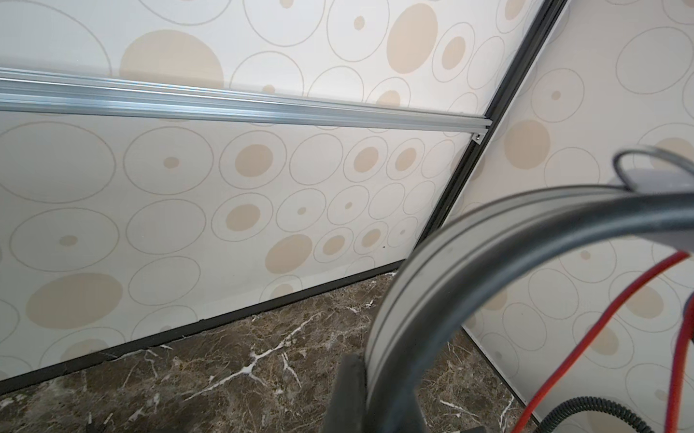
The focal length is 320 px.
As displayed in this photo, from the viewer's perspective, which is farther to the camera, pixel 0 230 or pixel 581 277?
pixel 581 277

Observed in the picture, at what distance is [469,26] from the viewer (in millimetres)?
550

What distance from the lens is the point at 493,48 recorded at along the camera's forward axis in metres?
0.616

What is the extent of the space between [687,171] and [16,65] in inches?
18.52

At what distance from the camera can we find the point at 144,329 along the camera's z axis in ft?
2.024

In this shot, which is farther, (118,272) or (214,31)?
(118,272)

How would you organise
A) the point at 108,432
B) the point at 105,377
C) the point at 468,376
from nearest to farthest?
the point at 108,432 → the point at 105,377 → the point at 468,376

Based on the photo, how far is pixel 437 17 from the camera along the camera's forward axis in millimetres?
503

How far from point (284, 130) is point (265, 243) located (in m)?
0.232

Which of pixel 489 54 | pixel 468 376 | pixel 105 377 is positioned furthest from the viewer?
pixel 468 376

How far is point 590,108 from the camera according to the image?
0.588m

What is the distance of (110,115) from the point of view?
351 millimetres

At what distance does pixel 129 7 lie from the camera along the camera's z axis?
0.322 m

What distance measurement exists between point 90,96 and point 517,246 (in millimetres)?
411

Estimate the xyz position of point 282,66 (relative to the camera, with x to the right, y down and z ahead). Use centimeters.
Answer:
(-8.6, -19.2, 43.5)

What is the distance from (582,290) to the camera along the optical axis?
645mm

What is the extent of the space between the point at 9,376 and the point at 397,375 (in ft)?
2.307

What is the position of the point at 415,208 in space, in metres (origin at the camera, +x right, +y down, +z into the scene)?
(0.186, -0.023, 0.851)

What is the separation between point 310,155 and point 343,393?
0.508m

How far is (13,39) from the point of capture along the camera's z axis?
0.302 meters

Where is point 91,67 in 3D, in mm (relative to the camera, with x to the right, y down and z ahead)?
(-259, -144, 341)

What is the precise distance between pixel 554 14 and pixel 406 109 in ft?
1.206

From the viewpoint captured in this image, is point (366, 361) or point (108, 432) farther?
point (108, 432)
